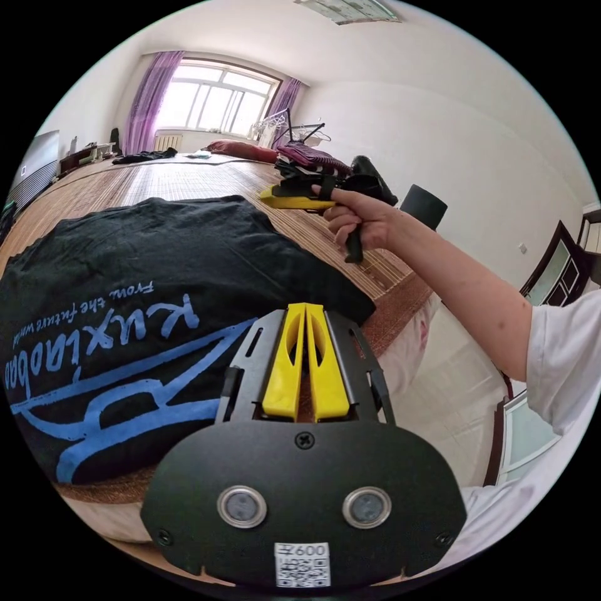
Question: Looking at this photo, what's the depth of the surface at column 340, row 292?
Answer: 283 mm

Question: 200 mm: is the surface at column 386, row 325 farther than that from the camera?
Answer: yes

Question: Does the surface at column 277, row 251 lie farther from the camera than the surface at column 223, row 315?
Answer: yes

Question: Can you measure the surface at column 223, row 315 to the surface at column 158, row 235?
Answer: 230 mm

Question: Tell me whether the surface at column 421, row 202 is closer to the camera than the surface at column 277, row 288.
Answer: no

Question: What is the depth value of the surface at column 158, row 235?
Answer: 245 mm

